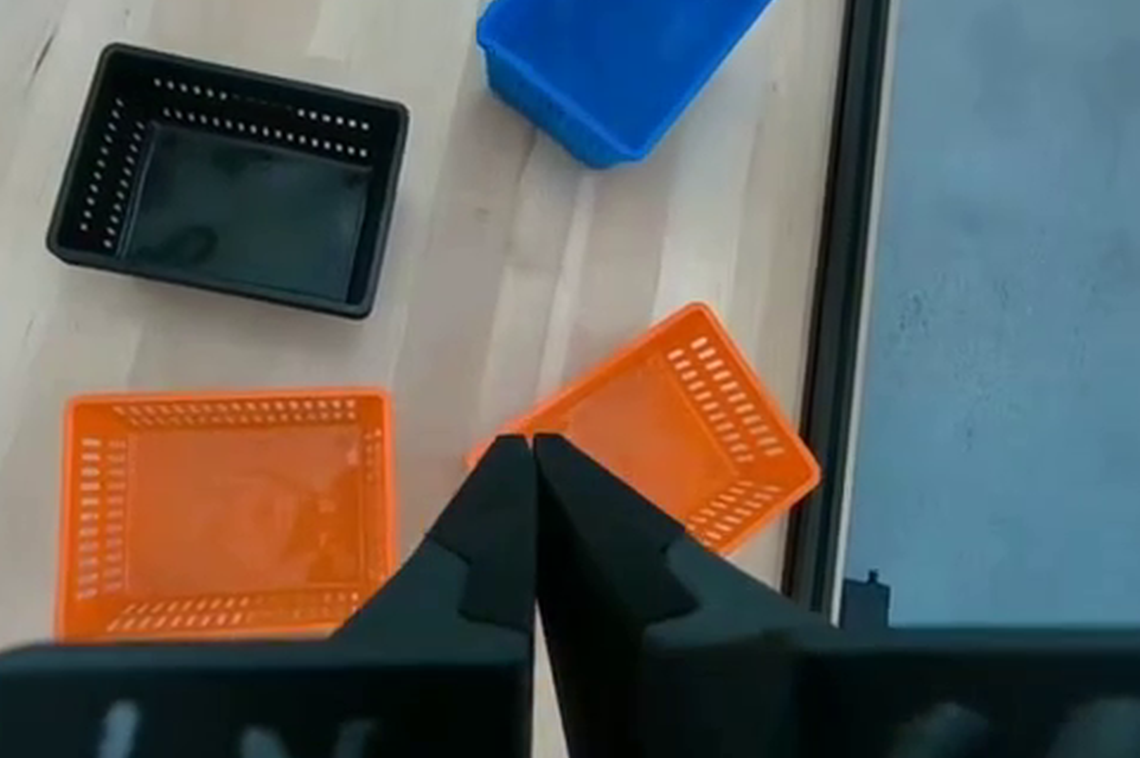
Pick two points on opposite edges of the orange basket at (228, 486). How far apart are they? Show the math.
Actual span ≈ 15.3 cm
Edges: (62, 519), (391, 511)
Span in the image = √((391 - 62)² + (519 - 511)²) = 329 px
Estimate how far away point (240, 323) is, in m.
0.435
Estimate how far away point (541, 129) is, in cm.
47.4
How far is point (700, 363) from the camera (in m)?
0.423
